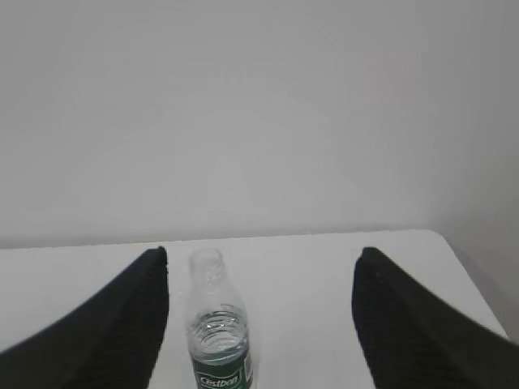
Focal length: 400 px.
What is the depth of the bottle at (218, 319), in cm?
36.0
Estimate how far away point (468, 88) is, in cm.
54.6
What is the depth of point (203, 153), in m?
0.61
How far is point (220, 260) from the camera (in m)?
0.34
